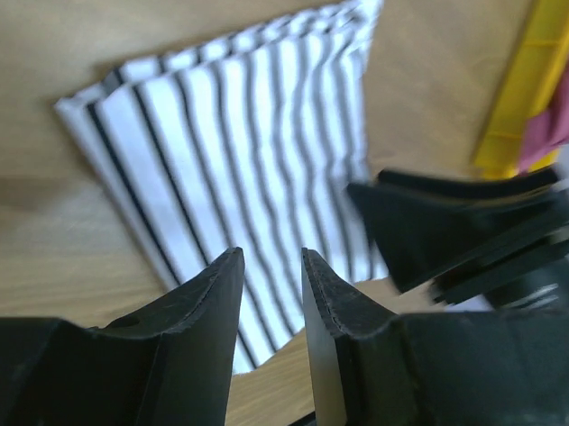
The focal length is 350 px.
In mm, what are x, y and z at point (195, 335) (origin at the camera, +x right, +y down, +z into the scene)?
(-18, 25, 72)

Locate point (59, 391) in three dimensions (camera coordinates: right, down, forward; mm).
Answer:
(-23, 18, 35)

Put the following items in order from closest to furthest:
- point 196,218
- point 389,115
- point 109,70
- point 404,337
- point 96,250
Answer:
point 404,337 < point 109,70 < point 96,250 < point 196,218 < point 389,115

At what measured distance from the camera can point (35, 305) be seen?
166 mm

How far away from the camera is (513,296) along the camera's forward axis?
195 millimetres

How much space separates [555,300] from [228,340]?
18.1 centimetres

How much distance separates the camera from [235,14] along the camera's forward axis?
0.614 ft

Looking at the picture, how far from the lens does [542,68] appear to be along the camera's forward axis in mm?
454

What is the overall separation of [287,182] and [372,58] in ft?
0.424

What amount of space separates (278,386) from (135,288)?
0.703 ft

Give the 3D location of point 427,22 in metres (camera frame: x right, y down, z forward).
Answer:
(0.129, -0.170, 0.315)

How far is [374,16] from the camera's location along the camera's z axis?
25.4 cm

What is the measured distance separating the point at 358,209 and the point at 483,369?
20.9 centimetres

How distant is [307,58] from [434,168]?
0.283 meters

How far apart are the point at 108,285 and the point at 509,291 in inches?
8.74

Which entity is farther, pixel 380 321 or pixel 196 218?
pixel 196 218

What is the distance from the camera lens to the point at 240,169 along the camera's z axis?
8.20 inches

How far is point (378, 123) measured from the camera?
0.314 meters

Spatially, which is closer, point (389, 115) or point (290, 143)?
point (290, 143)

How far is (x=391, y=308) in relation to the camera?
49.2cm

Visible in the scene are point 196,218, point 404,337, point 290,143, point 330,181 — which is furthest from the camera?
point 330,181

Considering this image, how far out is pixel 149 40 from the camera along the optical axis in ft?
0.531

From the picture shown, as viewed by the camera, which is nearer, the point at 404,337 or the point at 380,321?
the point at 404,337
